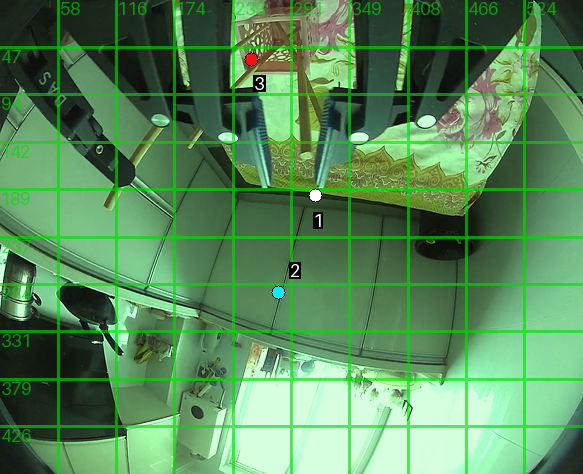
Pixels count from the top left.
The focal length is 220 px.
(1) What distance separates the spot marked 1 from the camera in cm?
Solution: about 118.3 cm
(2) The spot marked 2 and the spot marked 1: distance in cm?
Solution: about 53.7 cm
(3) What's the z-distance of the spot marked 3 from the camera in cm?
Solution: about 20.3 cm
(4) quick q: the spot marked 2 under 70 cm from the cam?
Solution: no
